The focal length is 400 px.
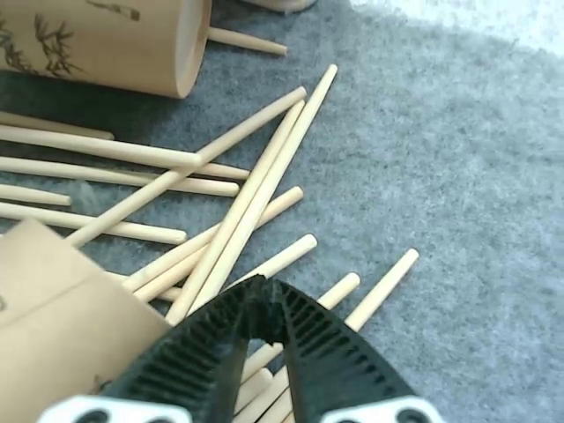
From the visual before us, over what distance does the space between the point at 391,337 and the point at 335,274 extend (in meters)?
0.03

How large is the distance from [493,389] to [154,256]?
0.440 feet

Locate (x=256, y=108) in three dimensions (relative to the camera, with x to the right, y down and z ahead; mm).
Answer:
(-15, -45, 174)

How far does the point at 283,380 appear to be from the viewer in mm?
133

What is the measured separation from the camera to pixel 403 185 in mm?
166

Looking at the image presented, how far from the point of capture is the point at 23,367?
0.260 ft

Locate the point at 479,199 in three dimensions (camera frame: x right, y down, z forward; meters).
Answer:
(0.078, -0.005, 0.166)

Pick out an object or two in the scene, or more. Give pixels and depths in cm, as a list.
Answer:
- fallen paper cup (106,40): 13.1 cm
- wooden chopsticks (242,207): 15.0 cm

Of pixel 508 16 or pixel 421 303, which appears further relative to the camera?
pixel 508 16

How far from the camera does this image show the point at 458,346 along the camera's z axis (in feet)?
0.49

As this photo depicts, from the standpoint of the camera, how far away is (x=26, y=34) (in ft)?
0.42

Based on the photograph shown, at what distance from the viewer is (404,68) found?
0.602 feet

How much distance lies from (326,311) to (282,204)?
0.06 m

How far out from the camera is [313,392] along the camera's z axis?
8.0 cm

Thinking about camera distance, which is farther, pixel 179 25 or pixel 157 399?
pixel 179 25

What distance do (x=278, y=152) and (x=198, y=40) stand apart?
0.203ft

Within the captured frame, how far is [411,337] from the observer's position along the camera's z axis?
0.488 feet

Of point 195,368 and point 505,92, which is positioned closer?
point 195,368
